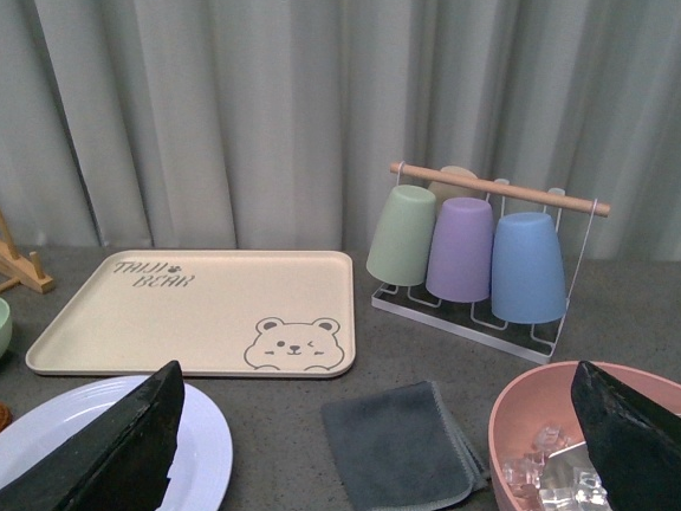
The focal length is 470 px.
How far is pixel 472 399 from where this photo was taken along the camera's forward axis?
0.492m

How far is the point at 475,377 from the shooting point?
52.2cm

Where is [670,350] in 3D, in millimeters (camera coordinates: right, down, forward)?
(397, 115, 568)

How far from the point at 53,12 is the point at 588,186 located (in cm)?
79.6

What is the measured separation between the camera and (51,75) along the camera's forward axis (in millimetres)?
670

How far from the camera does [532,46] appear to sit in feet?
2.181

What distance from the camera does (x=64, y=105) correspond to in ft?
2.152

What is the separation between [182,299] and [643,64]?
70.9 centimetres

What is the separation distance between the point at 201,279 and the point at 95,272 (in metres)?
0.160

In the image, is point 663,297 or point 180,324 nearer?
point 180,324

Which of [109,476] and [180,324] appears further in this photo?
[180,324]

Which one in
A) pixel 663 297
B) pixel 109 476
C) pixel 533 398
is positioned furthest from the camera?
pixel 663 297

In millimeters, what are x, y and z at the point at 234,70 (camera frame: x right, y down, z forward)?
(-147, -256, 653)

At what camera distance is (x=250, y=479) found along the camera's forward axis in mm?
407

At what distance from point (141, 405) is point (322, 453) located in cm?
38.5

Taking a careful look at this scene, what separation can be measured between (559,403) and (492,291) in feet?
0.532

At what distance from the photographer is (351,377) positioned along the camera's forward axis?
20.48 inches

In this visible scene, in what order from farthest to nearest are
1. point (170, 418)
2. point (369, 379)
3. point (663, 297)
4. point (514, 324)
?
point (663, 297) > point (514, 324) > point (369, 379) > point (170, 418)

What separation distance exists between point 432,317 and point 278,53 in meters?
0.401

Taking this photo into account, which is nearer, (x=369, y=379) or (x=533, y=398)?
(x=533, y=398)

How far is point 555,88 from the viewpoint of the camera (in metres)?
0.665

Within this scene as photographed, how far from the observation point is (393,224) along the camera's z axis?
0.562 metres

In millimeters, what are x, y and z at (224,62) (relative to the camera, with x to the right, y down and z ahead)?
(-161, -267, 651)
